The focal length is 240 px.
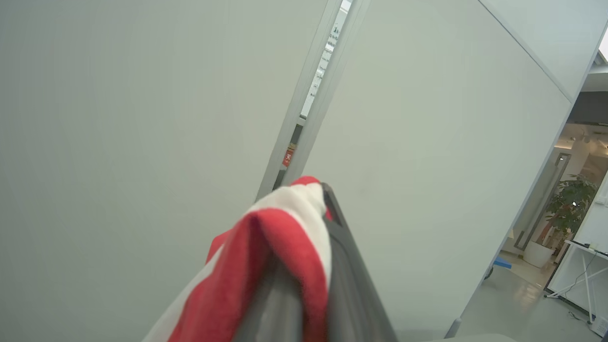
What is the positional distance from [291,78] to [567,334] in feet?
10.644

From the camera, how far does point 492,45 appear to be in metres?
0.690

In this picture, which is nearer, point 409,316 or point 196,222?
point 196,222

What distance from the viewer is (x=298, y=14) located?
1.611 ft

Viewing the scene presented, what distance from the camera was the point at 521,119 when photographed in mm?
818

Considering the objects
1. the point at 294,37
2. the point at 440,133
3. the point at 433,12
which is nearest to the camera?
the point at 294,37

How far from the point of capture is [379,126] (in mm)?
635

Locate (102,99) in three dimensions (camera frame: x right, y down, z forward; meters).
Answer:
(-0.362, -0.128, 0.424)

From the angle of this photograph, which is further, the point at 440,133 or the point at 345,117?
the point at 440,133

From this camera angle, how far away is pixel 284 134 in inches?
22.08

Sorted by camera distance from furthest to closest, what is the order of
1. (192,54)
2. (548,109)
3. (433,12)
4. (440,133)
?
(548,109) → (440,133) → (433,12) → (192,54)

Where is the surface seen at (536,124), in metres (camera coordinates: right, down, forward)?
(0.863, -0.173, 0.854)

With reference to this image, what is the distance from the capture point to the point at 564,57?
0.825m

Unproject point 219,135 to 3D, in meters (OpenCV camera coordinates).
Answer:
(-0.178, -0.075, 0.513)

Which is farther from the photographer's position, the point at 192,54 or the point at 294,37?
the point at 294,37

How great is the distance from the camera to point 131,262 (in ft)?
1.719

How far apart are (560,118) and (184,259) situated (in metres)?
1.402

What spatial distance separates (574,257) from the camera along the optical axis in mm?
2658

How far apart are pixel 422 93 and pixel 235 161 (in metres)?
0.527

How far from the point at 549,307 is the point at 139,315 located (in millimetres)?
3674

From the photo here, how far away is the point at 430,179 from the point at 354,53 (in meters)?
0.447

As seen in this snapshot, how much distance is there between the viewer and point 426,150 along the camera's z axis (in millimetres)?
710

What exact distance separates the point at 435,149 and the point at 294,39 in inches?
20.30
